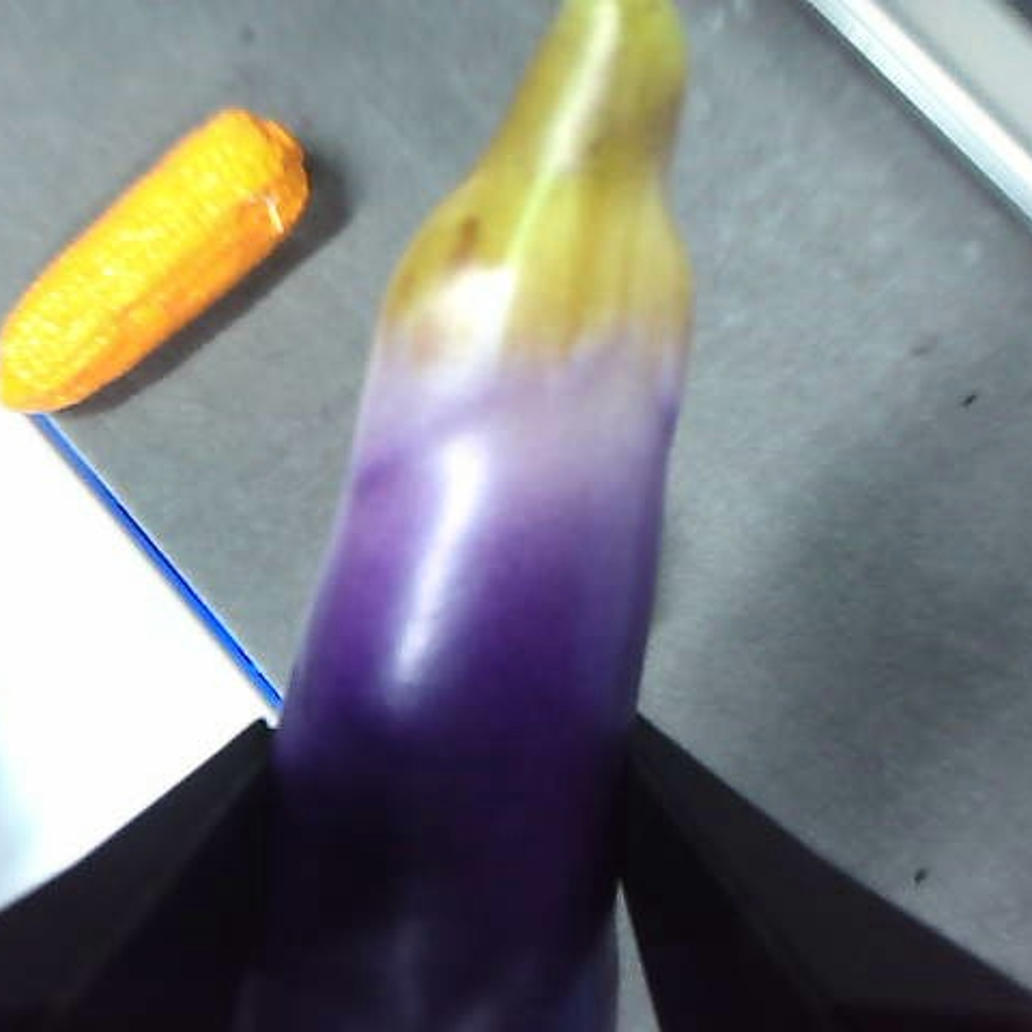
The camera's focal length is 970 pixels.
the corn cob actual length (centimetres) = 13.9
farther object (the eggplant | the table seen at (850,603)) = table
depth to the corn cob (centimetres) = 33.0
